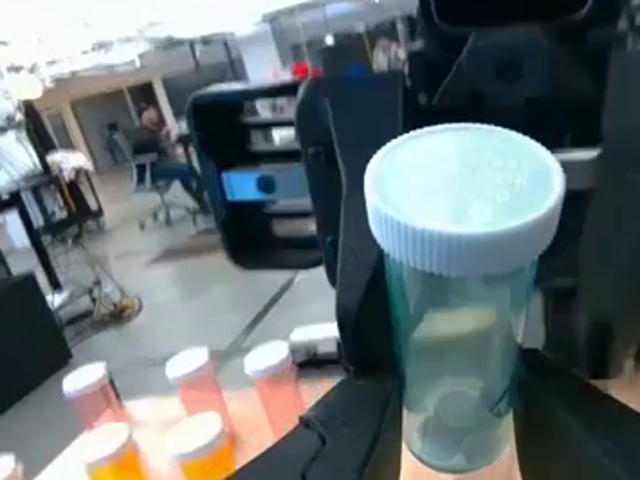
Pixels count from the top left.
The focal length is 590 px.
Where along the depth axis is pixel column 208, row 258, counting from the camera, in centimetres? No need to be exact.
494

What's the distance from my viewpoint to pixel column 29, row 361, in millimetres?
3314

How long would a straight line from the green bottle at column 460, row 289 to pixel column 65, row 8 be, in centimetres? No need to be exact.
603

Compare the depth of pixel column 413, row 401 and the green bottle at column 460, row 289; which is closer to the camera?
green bottle at column 460, row 289

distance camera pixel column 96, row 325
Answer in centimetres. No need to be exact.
407

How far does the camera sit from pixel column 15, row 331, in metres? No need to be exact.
3.28

